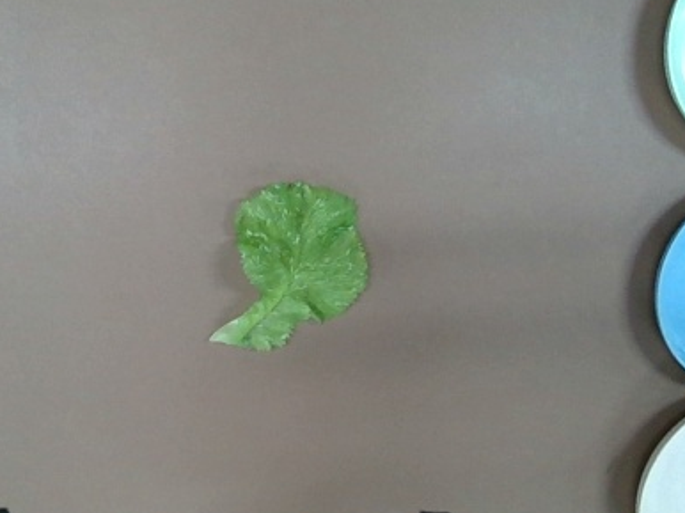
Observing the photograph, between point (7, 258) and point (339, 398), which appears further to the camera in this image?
point (339, 398)

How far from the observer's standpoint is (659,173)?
2.205ft

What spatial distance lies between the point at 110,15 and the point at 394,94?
0.819ft

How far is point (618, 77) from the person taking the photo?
0.652 metres

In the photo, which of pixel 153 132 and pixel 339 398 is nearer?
pixel 153 132

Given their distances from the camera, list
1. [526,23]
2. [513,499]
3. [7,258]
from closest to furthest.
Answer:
[7,258]
[526,23]
[513,499]

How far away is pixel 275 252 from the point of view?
0.603 meters

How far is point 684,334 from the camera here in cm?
68.2

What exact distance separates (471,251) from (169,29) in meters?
0.329

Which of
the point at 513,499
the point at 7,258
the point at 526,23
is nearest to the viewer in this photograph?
the point at 7,258

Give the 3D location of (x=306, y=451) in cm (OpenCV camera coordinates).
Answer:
(-3.5, 18.4, 64.1)

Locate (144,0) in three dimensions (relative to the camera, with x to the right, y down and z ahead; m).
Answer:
(-0.165, -0.212, 0.564)

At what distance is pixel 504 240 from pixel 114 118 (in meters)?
0.364

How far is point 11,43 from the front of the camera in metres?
0.547

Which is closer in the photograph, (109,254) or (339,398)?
(109,254)

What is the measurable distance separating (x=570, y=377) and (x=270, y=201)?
0.335 m

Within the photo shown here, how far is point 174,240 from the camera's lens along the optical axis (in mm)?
593

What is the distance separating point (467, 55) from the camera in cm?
62.4

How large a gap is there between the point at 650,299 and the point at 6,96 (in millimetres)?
611

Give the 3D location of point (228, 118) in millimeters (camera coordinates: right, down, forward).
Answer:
(-99, -118, 590)

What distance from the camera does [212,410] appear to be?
0.618 metres

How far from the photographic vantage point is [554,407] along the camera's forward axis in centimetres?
68.3

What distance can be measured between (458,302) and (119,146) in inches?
13.19
